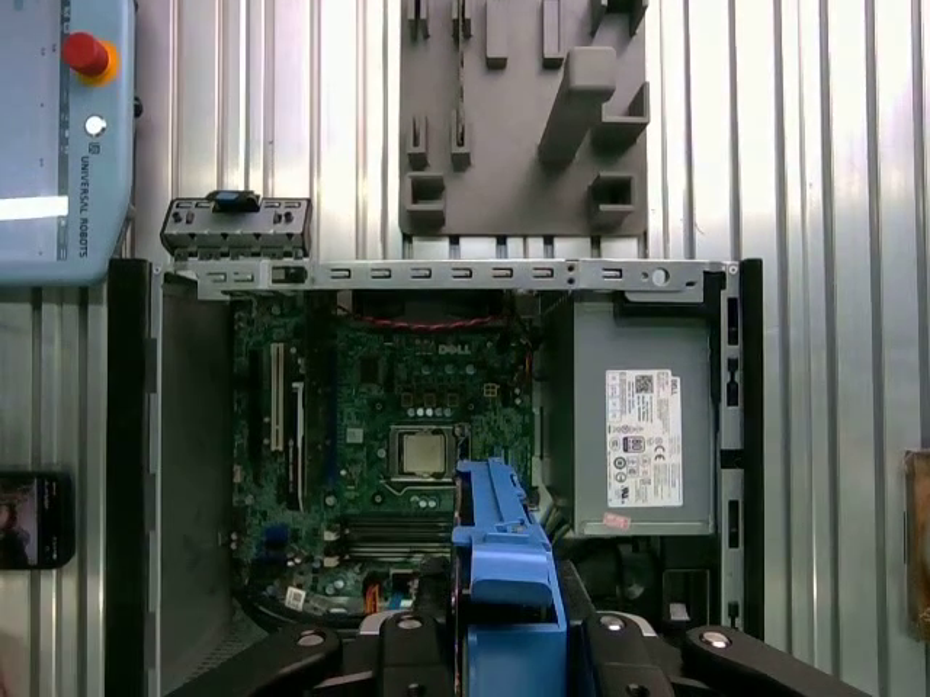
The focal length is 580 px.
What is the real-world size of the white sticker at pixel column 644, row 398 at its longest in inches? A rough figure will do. 3
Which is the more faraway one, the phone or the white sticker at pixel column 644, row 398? phone
